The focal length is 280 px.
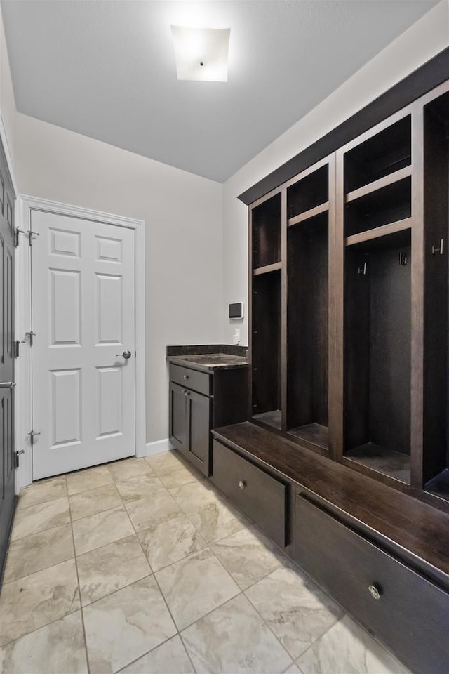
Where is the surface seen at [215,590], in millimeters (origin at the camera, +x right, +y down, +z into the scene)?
(-43, 1151, 1267)

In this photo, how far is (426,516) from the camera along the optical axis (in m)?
1.06

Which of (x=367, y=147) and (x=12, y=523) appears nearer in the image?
(x=367, y=147)

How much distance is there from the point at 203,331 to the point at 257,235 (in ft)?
3.85

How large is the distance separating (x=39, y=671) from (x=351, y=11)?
10.4ft

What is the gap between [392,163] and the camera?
1524 millimetres

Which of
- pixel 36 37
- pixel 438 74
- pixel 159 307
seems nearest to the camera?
pixel 438 74

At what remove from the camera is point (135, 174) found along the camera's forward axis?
2578 millimetres

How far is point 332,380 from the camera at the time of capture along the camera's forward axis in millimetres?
1543

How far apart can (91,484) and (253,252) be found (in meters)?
2.20

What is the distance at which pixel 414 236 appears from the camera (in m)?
1.21

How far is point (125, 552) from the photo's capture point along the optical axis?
1.49 m

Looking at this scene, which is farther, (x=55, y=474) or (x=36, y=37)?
(x=55, y=474)

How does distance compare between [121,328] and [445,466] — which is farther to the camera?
[121,328]

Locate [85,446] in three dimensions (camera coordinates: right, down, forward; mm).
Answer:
(-1184, 928, 2367)

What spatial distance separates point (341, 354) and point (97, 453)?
216 centimetres

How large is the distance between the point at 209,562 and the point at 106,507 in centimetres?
85

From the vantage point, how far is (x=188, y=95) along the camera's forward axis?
1.95 metres

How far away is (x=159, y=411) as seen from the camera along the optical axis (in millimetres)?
2707

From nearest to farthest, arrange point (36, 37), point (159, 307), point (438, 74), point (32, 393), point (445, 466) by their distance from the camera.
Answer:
point (438, 74) < point (445, 466) < point (36, 37) < point (32, 393) < point (159, 307)

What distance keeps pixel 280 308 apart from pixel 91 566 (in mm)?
2012

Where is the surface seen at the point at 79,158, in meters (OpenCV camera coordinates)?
(-1.21, -1.49, 2.32)

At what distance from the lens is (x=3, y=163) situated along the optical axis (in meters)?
1.57
